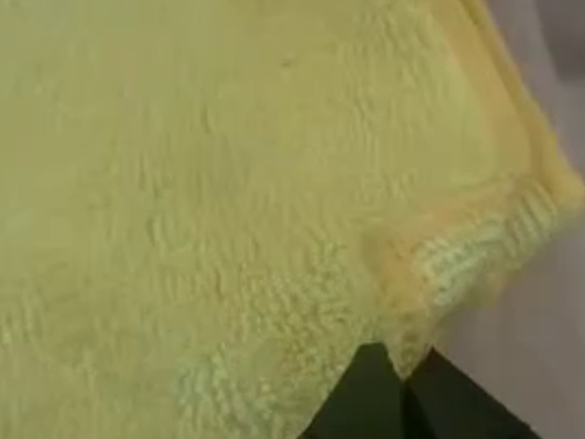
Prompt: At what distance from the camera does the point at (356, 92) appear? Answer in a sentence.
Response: Its depth is about 15.1cm.

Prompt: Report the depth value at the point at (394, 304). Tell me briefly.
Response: Maybe 12.5cm.

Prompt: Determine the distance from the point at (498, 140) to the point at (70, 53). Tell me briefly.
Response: Straight line: 9.3cm.

